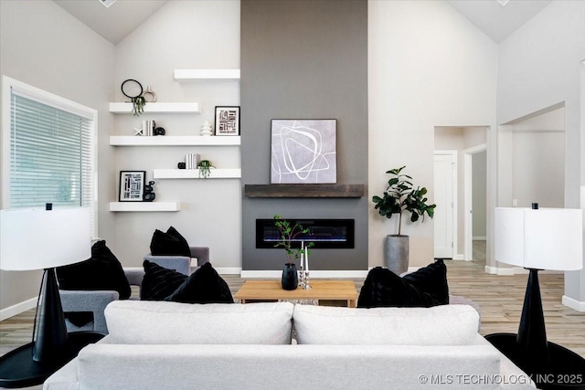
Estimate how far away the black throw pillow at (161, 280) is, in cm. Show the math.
Edges: (142, 278), (187, 278)
Real size ≈ 22.5 cm
Size in pixels = 187 - 142 = 45 px
Focal length ≈ 350 px
Depth = focal length × real size / size in pixels = 350 × 22.5 / 45 = 175.0 cm
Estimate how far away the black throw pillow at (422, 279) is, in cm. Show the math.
Edges: (402, 277), (447, 277)
Real size ≈ 22.2 cm
Size in pixels = 447 - 402 = 45 px
Depth = focal length × real size / size in pixels = 350 × 22.2 / 45 = 172.7 cm
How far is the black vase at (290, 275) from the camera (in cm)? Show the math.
Edges: (289, 262), (289, 290)
Real size ≈ 24.9 cm
Size in pixels = 290 - 262 = 28 px
Depth = focal length × real size / size in pixels = 350 × 24.9 / 28 = 311.2 cm
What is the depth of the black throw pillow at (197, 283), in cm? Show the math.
Edges: (164, 300), (233, 300)
Real size ≈ 30.8 cm
Size in pixels = 233 - 164 = 69 px
Depth = focal length × real size / size in pixels = 350 × 30.8 / 69 = 156.2 cm
